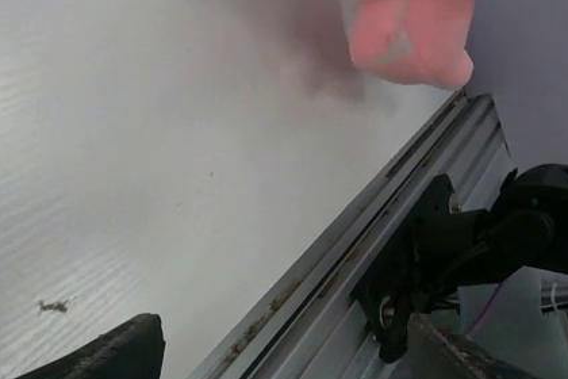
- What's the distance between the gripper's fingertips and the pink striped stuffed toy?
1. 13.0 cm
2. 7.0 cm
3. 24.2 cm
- 3
